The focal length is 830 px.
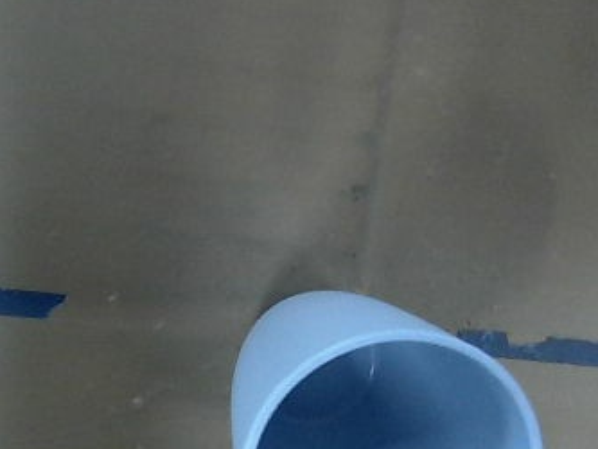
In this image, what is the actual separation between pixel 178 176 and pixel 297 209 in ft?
0.144

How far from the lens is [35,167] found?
0.283 metres

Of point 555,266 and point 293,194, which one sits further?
point 555,266

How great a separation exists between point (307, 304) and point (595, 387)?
0.135 m

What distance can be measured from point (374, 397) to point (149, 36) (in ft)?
0.500

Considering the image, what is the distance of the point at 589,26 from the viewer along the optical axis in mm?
309

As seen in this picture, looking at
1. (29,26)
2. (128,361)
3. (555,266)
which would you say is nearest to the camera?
(29,26)

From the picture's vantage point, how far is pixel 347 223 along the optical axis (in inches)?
12.01

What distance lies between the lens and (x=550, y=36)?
12.09 inches

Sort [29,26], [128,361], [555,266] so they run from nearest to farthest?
[29,26], [128,361], [555,266]

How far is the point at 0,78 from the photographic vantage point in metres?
0.277

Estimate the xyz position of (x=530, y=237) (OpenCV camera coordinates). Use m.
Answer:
(0.086, 0.005, 0.318)

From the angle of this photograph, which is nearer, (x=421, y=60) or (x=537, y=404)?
(x=421, y=60)

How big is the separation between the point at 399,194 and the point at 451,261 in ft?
0.107

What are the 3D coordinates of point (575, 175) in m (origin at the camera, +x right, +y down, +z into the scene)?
(0.101, -0.018, 0.317)

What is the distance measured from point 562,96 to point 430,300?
0.286ft

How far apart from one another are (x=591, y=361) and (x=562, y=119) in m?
0.095

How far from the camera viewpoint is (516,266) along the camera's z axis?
0.319 meters

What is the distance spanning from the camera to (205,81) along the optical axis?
11.36 inches

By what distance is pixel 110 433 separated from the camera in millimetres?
302

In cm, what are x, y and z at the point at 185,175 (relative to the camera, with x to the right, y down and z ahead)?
(-4.0, -1.7, 29.2)

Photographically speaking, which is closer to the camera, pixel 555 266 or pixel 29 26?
pixel 29 26

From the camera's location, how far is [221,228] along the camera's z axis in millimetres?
297
